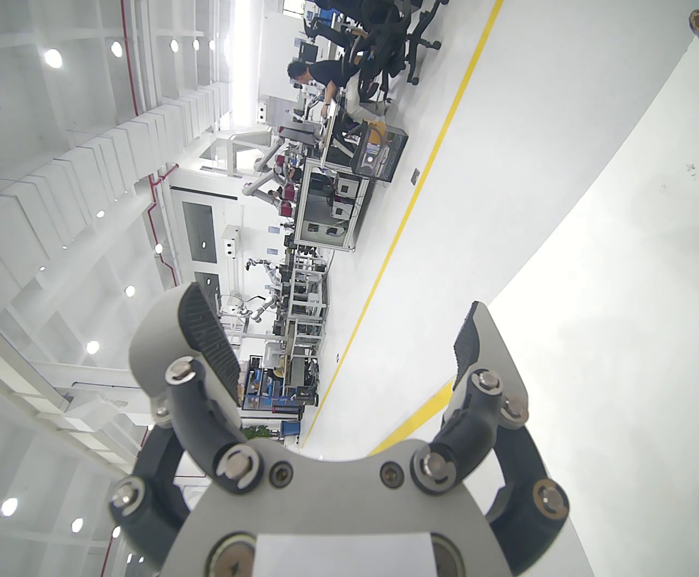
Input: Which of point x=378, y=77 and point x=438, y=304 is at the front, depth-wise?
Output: Point x=438, y=304.
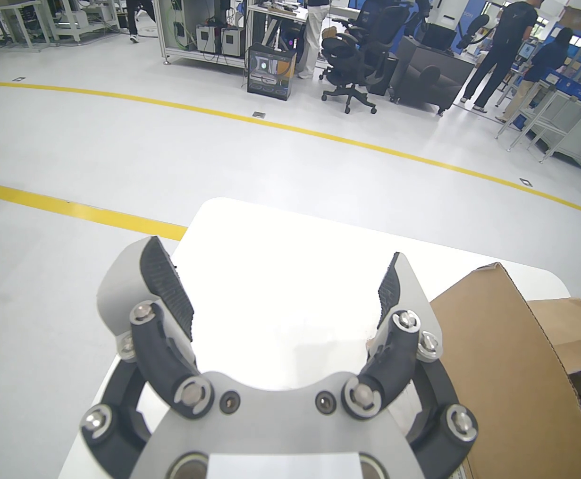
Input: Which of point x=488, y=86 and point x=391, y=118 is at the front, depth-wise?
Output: Point x=391, y=118.
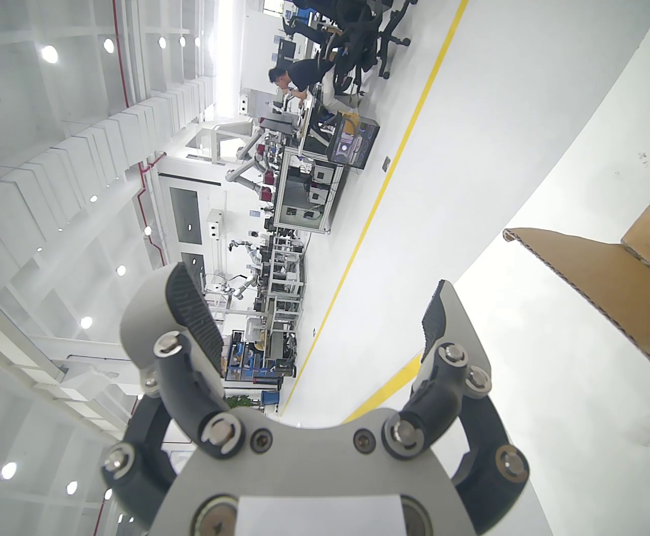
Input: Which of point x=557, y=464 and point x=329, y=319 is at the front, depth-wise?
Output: Point x=557, y=464.
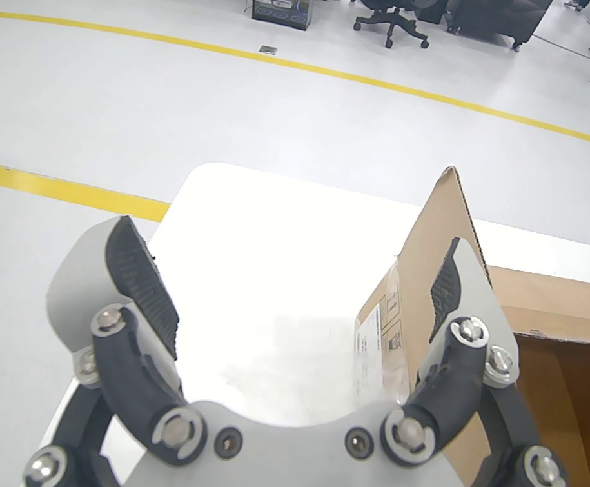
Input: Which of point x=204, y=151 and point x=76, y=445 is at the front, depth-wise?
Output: Point x=76, y=445.
